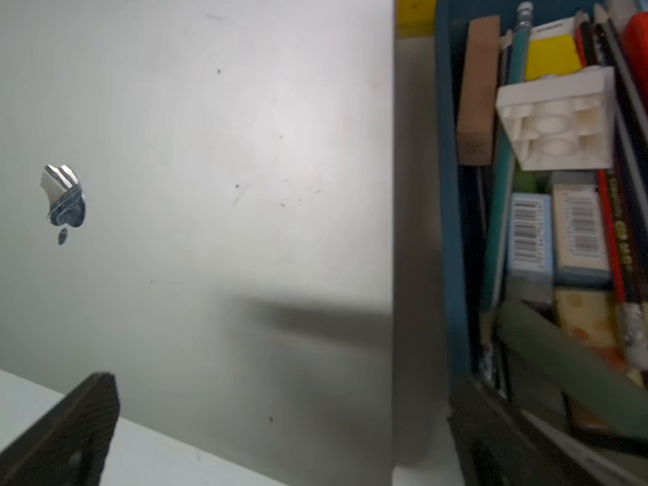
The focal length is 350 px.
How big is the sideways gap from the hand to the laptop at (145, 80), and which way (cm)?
5.1 cm left
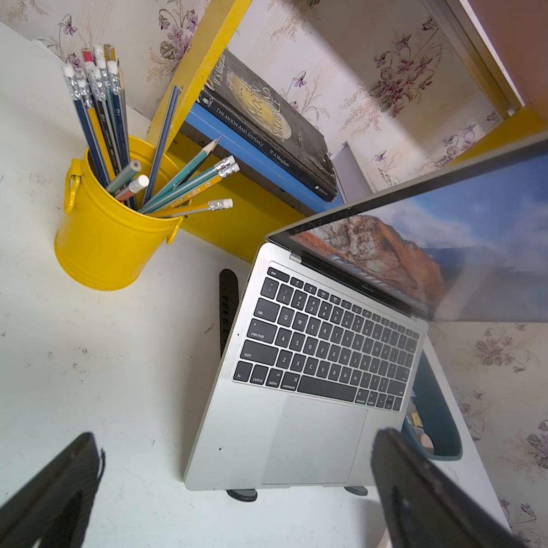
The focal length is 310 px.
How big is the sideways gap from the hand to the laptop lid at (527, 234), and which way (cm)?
15.9 cm right
